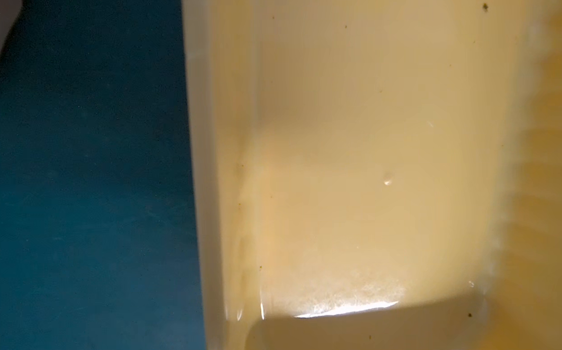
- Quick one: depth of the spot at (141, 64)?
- roughly 126 millimetres
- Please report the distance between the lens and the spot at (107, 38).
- roughly 122 millimetres
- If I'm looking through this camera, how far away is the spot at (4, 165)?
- roughly 128 millimetres
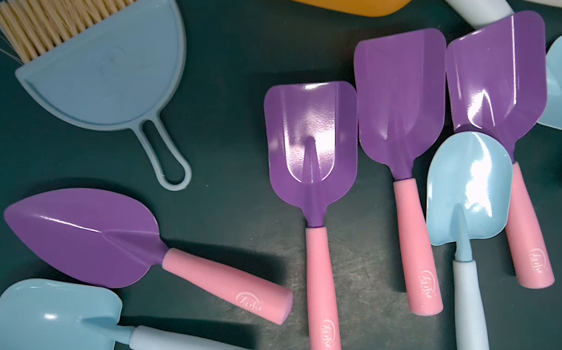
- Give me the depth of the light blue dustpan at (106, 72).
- roughly 227 millimetres
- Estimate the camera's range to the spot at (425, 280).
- roughly 224 millimetres
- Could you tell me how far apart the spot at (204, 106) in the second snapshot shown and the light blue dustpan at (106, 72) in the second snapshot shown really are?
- roughly 70 millimetres
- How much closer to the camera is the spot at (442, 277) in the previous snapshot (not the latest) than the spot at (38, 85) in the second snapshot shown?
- 62 millimetres
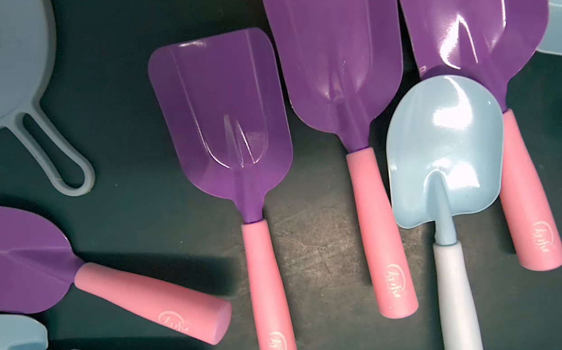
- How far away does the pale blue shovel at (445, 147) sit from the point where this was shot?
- roughly 180 millimetres
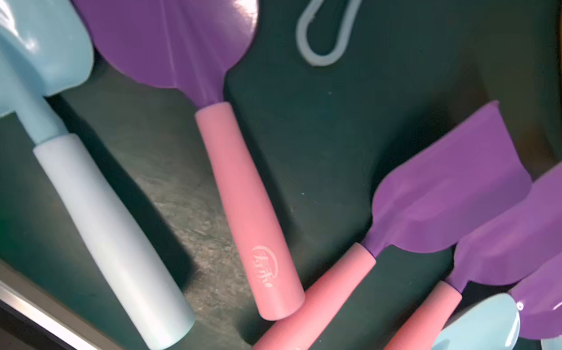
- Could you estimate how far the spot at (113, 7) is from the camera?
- roughly 127 millimetres
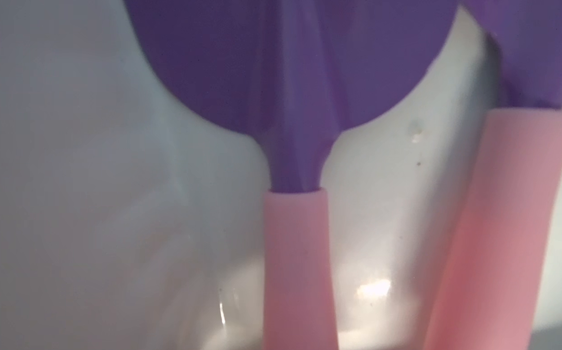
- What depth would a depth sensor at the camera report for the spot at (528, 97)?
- roughly 71 millimetres
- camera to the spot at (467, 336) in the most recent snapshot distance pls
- roughly 76 millimetres
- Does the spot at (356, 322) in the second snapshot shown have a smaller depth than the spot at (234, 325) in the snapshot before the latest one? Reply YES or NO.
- NO
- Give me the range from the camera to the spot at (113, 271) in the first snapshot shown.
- roughly 143 millimetres
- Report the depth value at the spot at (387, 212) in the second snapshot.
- roughly 247 millimetres
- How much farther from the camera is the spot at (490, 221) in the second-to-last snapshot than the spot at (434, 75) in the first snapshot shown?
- 43 millimetres
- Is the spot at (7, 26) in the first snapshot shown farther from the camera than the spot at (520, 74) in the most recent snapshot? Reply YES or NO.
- YES
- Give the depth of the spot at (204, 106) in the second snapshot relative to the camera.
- roughly 236 millimetres
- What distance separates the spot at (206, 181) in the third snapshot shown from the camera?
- roughly 187 millimetres
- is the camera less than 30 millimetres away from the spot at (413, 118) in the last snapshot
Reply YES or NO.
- NO
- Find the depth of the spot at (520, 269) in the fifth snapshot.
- roughly 71 millimetres
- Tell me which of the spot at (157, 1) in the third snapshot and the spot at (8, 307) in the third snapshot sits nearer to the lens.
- the spot at (157, 1) in the third snapshot
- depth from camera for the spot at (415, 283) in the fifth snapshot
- roughly 94 millimetres
